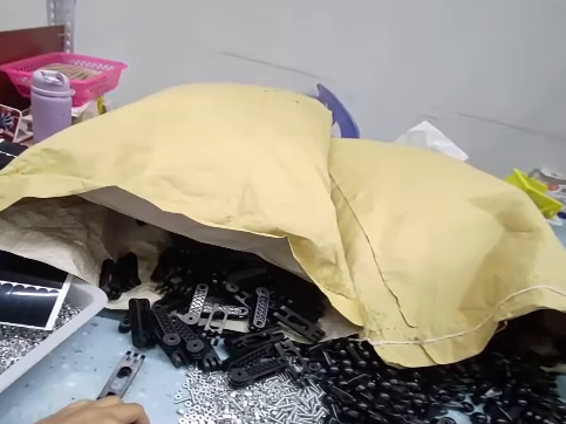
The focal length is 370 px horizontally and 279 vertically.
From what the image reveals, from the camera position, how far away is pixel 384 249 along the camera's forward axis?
61.3cm

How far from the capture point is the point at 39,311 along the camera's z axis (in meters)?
0.317

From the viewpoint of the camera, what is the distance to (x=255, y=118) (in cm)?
61.8

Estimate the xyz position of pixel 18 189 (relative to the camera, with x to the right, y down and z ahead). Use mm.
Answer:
(-247, -30, 317)

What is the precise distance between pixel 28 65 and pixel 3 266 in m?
0.649

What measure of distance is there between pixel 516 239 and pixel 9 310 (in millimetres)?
659

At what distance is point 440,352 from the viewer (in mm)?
448

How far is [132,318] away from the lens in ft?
1.218

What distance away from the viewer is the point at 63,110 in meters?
0.683

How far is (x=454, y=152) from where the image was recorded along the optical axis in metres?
1.329

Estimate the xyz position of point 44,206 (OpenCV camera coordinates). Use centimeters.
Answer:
(-27.0, -1.1, 38.5)

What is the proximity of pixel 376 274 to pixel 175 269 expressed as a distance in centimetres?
29.7

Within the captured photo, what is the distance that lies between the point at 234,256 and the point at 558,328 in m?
0.598

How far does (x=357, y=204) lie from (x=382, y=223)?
72mm

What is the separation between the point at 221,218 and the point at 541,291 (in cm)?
36.0

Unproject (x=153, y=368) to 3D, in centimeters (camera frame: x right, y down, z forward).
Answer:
(-13.9, 22.5, 35.1)

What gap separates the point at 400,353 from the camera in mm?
449

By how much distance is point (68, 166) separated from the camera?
0.386m
